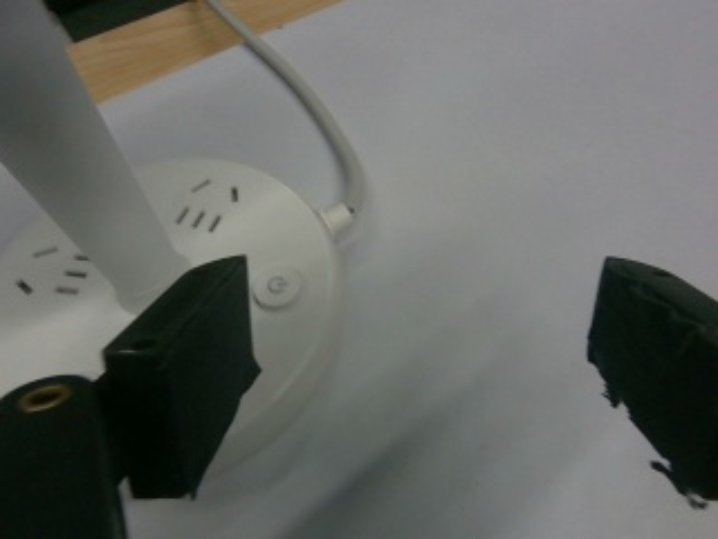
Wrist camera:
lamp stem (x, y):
(39, 135)
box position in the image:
Not found
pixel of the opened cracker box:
Not in this picture
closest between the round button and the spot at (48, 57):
The spot at (48, 57)
